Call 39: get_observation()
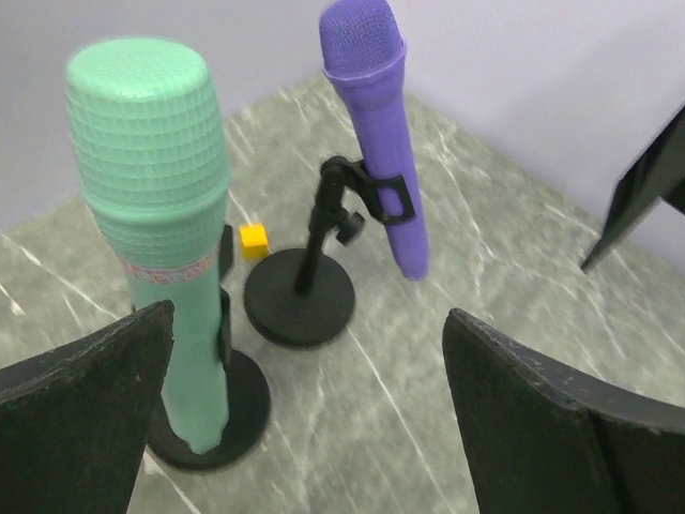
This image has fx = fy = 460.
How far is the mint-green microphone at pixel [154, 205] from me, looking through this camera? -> 12.9cm
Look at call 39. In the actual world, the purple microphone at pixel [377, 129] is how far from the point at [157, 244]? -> 18.7cm
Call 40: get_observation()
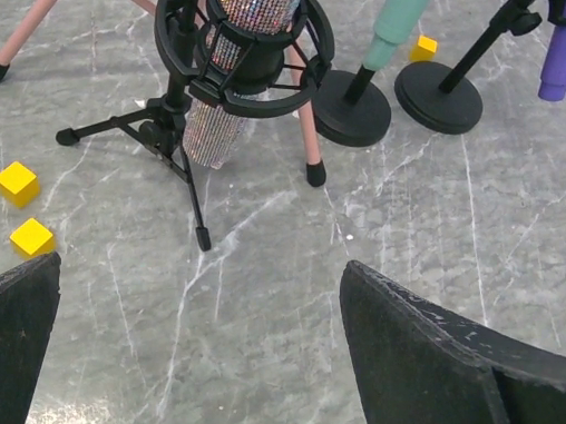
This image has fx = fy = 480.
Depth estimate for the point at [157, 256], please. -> 41.5cm
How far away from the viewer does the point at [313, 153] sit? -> 48.5cm
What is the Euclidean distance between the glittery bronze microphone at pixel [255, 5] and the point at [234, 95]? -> 4.6cm
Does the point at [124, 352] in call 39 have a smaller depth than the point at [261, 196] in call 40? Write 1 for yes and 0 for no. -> 1
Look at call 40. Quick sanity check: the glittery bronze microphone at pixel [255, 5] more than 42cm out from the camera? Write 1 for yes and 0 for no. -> 0
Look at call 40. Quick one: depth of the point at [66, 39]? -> 51.4cm
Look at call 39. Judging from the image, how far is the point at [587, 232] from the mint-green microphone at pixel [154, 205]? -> 63.0cm
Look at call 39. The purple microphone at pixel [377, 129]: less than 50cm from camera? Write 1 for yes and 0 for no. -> 1
